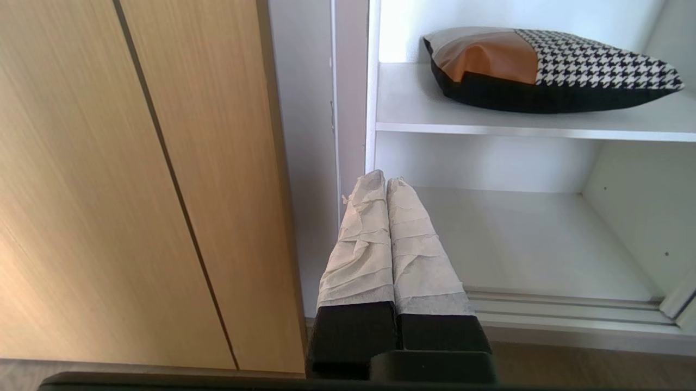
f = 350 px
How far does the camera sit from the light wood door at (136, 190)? About 49cm.
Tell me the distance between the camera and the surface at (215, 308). About 63cm.
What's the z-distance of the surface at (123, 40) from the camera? About 38cm.
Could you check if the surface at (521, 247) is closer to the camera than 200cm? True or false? True.
